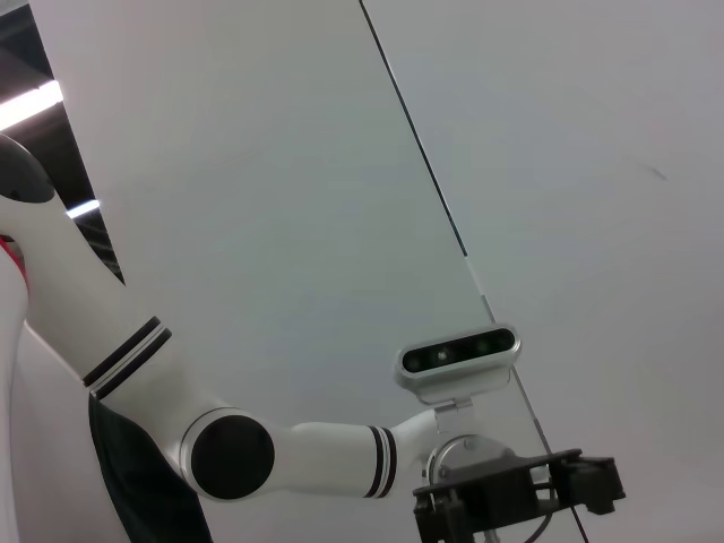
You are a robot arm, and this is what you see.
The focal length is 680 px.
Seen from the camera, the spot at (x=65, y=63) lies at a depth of 0.86 m.
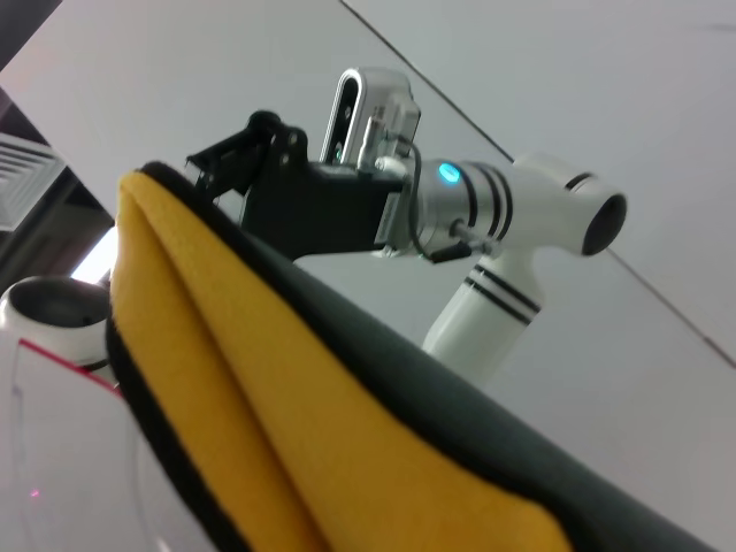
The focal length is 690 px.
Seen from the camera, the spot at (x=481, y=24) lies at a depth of 0.78 m.
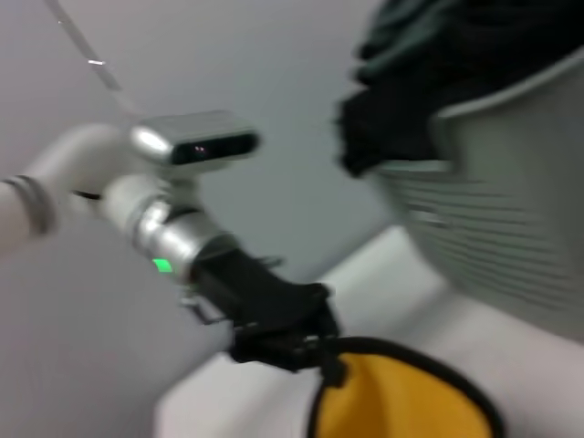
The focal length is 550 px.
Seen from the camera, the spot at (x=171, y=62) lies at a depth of 0.70 m.
